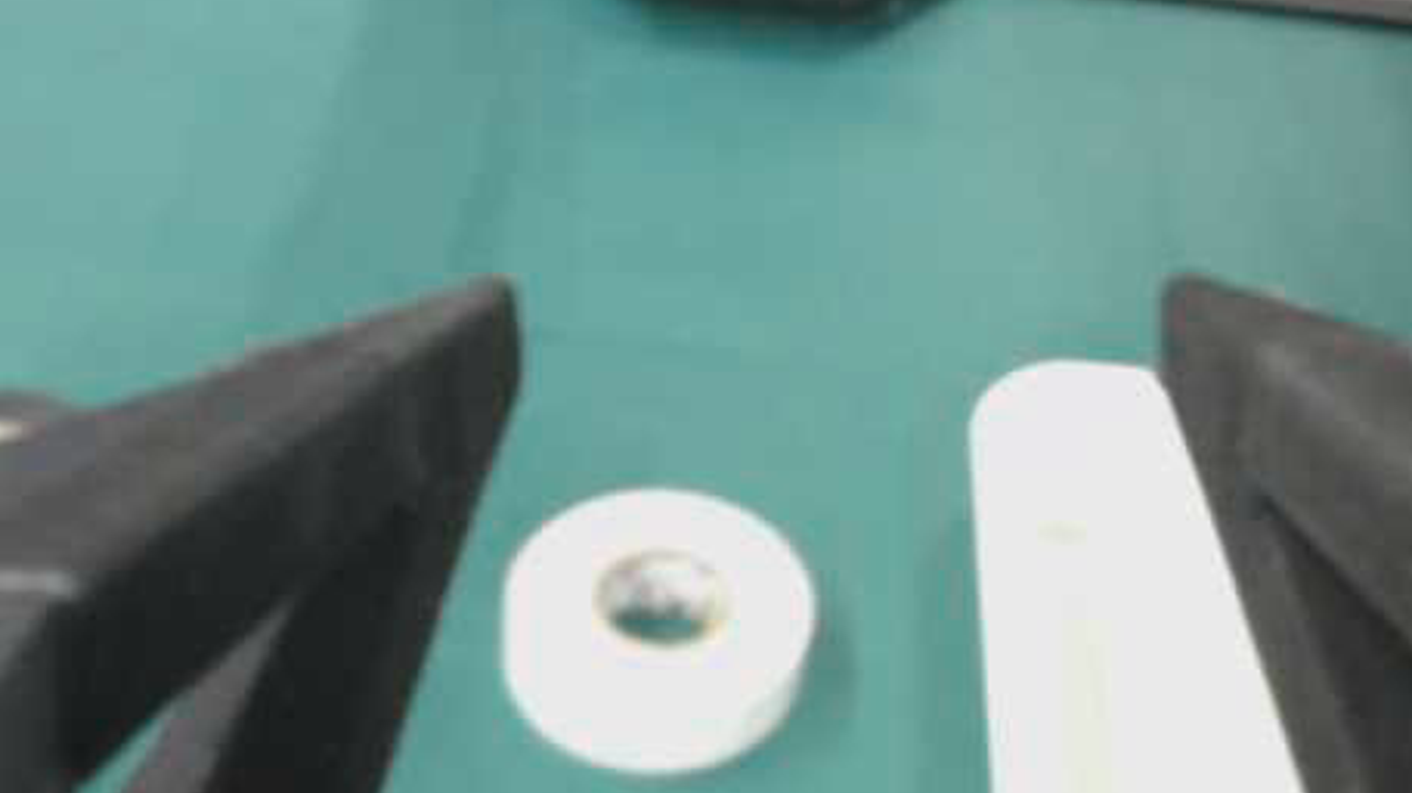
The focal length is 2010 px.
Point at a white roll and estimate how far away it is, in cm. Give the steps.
Pixel: (658, 611)
Opposite edges: (503, 631), (812, 631)
Apparent span = 812 - 503 = 309 px
Actual span ≈ 7.4 cm
Distance from the camera = focal length × actual span / apparent span = 2010 × 7.4 / 309 = 48.1 cm
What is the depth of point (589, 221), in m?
0.637
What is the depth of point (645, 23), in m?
0.738
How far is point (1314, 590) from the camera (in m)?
0.138
